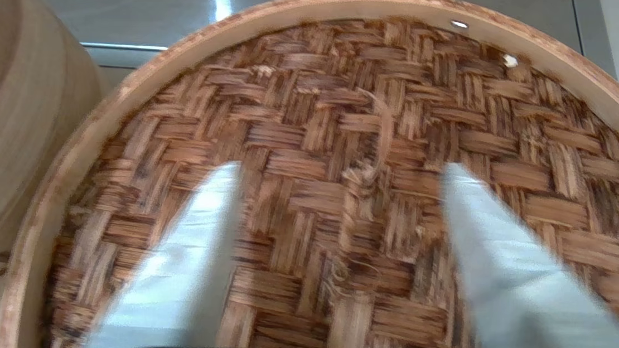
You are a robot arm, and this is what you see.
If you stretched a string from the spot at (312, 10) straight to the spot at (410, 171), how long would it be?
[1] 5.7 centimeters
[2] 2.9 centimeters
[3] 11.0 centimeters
[3] 11.0 centimeters
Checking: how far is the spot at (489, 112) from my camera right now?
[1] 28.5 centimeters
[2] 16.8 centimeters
[2] 16.8 centimeters
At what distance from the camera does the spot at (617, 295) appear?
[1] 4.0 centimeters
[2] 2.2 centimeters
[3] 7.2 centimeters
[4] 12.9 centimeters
[4] 12.9 centimeters
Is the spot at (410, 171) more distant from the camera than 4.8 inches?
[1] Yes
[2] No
[1] Yes
